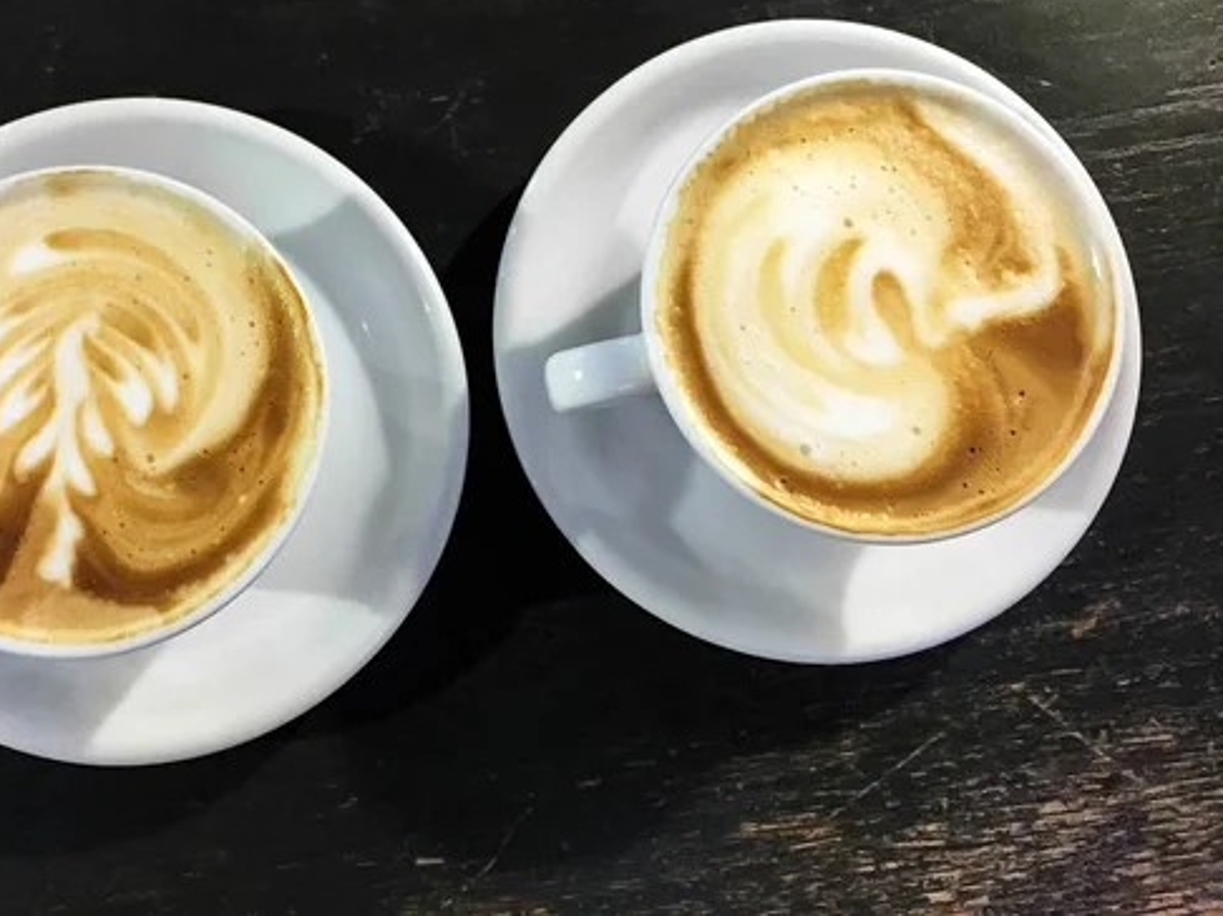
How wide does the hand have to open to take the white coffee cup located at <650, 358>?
approximately 10 cm
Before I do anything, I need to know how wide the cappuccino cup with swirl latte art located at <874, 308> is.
approximately 10 cm
